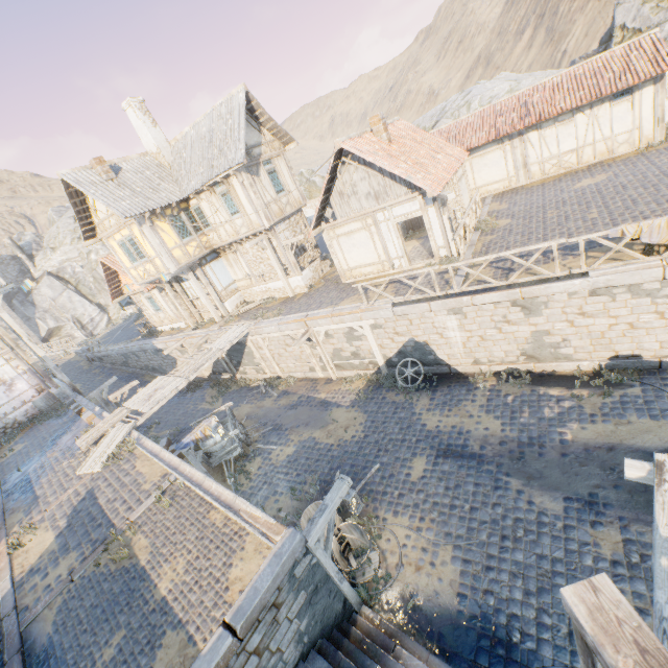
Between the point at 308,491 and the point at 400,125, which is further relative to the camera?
the point at 400,125

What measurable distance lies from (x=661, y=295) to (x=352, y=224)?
11.0 metres

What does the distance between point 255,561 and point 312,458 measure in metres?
6.31

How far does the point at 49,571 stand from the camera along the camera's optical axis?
809cm

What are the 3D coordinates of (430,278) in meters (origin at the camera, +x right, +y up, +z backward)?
(3.93, 2.28, -13.61)

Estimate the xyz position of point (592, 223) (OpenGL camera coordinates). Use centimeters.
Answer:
(921, 393, -1191)

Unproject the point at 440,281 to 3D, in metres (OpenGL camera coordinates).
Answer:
(4.15, 2.05, -12.96)

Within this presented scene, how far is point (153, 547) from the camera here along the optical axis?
743 centimetres

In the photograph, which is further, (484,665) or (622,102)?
(622,102)

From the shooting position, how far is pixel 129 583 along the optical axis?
6.85 m

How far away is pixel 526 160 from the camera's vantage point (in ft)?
61.2

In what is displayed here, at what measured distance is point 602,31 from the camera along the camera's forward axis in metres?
37.0

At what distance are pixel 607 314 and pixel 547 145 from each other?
13.1 metres

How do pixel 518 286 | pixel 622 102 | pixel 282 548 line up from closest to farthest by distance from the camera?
pixel 282 548 < pixel 518 286 < pixel 622 102

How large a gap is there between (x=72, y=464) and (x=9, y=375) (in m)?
10.7

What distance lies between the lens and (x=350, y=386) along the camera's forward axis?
15.0 meters

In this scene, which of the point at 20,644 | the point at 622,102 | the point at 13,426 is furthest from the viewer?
the point at 13,426

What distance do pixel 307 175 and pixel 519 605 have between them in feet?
155

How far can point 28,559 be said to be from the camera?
8.78 m

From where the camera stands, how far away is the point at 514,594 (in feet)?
22.5

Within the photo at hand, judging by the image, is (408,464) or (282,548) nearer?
(282,548)

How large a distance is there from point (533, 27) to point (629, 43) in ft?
161

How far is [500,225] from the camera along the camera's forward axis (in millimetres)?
15383
